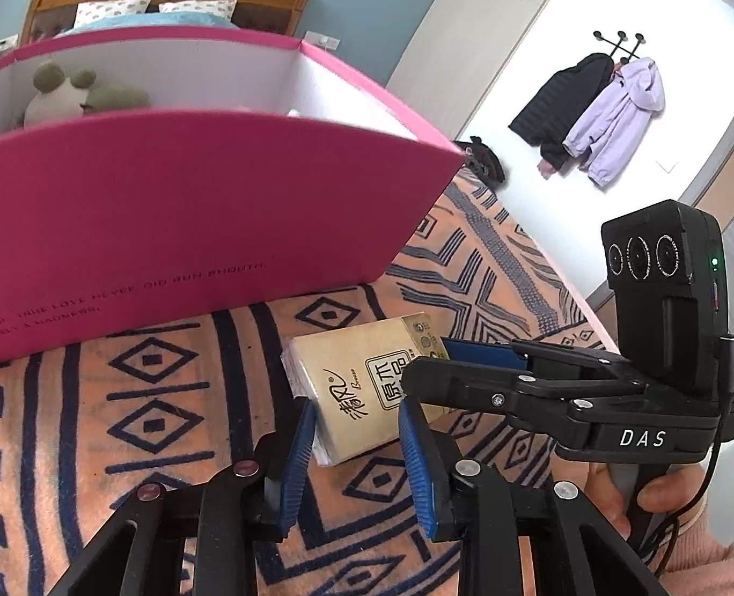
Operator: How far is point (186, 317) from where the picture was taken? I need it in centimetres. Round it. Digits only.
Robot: 15
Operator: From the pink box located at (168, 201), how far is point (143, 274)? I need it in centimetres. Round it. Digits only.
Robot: 4
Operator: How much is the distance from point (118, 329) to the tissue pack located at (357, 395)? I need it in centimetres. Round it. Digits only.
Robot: 12
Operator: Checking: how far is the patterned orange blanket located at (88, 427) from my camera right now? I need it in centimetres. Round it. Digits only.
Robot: 9
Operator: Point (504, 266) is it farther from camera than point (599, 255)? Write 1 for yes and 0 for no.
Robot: 0
